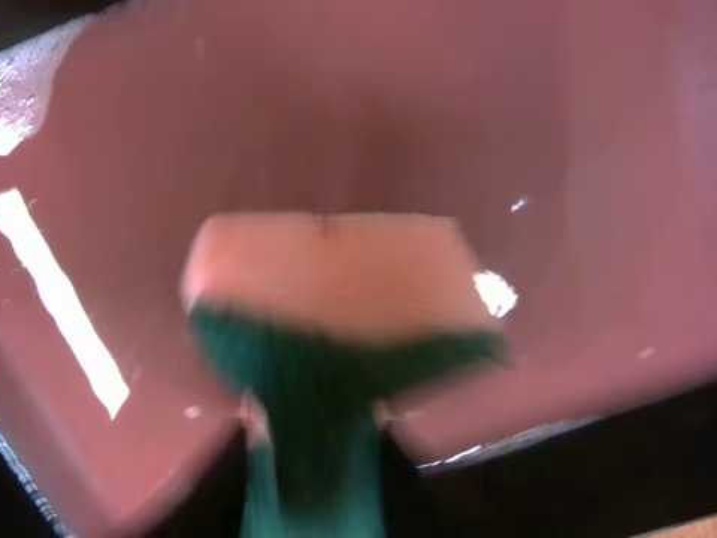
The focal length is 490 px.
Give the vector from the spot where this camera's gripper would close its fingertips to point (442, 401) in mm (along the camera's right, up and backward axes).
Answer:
(37, -10, -70)

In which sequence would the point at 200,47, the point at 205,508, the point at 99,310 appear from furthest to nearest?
the point at 99,310 > the point at 200,47 > the point at 205,508

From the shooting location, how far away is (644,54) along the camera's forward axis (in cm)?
13.5

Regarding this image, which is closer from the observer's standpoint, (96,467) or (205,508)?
(205,508)

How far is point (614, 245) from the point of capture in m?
0.15

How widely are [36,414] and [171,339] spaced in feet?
0.18

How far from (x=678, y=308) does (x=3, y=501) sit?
0.23 metres

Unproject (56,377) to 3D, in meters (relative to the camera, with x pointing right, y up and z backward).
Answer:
(-0.100, -0.036, -0.151)

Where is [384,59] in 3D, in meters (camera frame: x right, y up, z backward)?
(0.007, 0.056, -0.130)

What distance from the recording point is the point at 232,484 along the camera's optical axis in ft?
0.25

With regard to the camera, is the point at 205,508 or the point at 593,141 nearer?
the point at 205,508

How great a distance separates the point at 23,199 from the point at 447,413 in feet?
0.49

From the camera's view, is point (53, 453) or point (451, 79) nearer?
point (451, 79)

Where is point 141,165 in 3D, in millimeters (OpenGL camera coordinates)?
(-62, 29, -132)

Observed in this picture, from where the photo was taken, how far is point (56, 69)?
0.12 meters

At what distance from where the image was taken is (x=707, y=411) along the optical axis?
16.2cm

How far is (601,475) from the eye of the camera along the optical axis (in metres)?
0.15

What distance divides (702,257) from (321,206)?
116mm

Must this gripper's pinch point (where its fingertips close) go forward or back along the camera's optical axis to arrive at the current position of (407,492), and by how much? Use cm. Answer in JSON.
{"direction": "back", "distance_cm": 2.5}

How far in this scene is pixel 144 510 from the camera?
6.68 inches

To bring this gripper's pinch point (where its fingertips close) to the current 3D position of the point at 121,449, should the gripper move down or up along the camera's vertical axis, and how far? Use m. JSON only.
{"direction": "down", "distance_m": 0.029}

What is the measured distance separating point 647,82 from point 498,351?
0.09m

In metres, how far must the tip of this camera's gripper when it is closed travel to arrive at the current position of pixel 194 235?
0.07

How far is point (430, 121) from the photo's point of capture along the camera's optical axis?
0.446 ft

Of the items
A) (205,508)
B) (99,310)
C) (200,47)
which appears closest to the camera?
(205,508)

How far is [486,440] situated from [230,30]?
151 mm

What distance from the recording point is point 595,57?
0.440 feet
